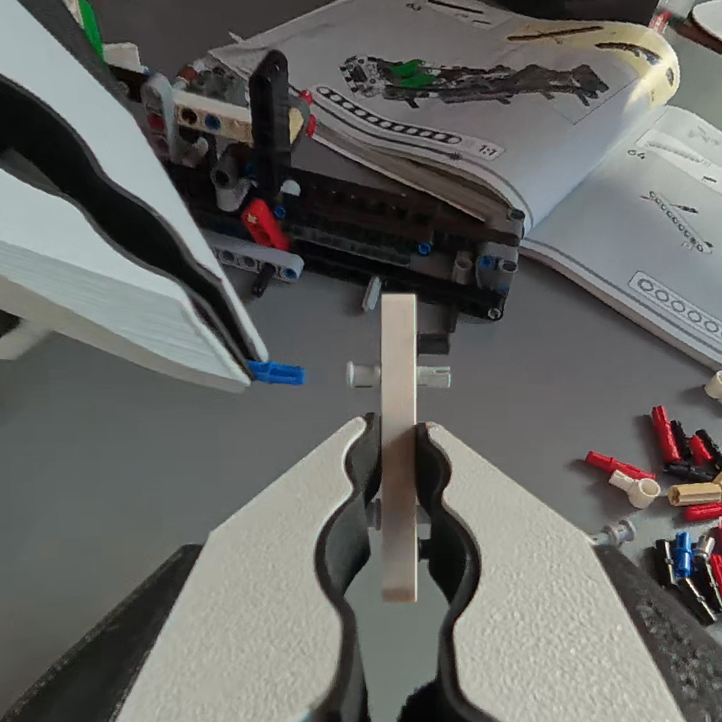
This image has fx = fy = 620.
Report the depth value at the blue pin at (277, 372). Give it in cm. A rough figure will do. Return JSON.
Answer:
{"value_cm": 16}
depth of the beam at (399, 440)
Give it in cm. A rough figure will do. Return JSON.
Answer:
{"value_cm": 14}
please estimate depth for pixel (433, 357)
Give it in cm. A rough figure will do. Return JSON.
Answer:
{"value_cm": 24}
